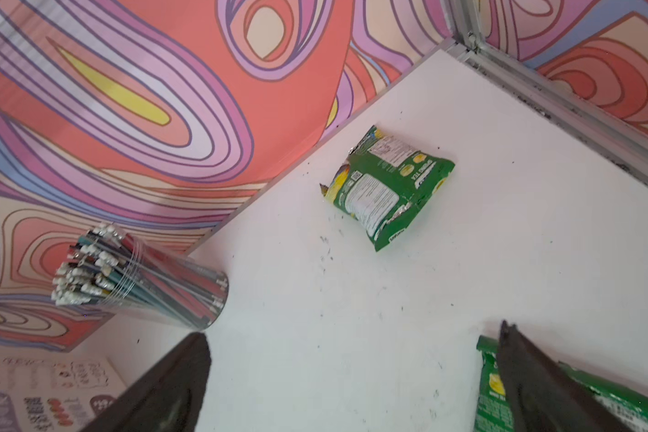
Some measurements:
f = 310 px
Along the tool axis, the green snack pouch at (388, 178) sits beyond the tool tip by 27 centimeters.
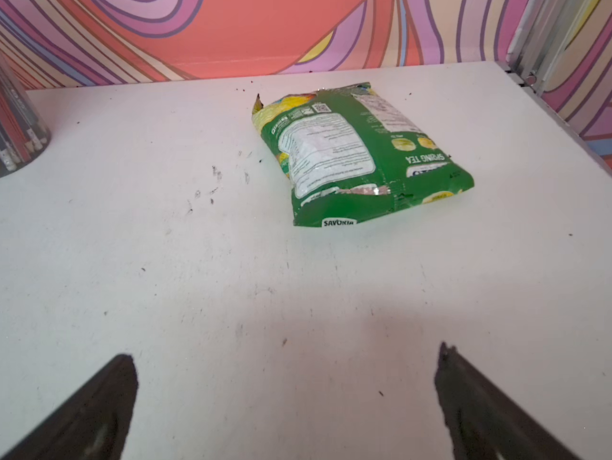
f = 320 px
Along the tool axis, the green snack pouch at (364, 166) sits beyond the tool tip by 13 centimeters.
